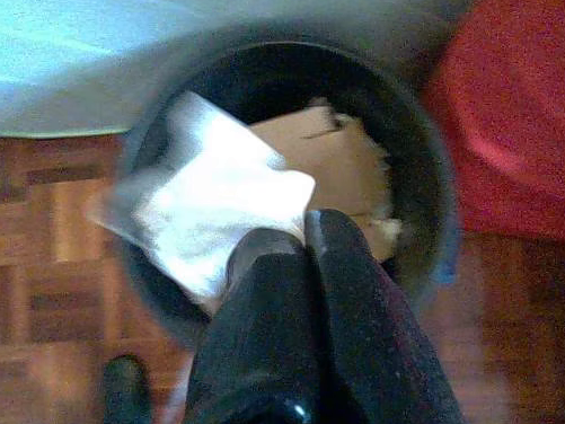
how far away is point (362, 5) from the camera in this shot It's roughly 0.434 m from the lens.
Checking: how far is point (389, 241) from my camera right now? Its depth is about 0.489 m.
From this vantage point, how far off is point (484, 95)? Point (484, 95) sits about 0.353 m away.
Determine the additional camera distance of point (96, 367) over point (393, 173). Depth difference is 0.180 m.
point (314, 127) further than 0.3 m from cam
Reply YES or NO. YES
camera to point (38, 16) distance pls About 0.408 m from the camera.
How distant is point (362, 5) from point (314, 127)? roughly 0.126 m
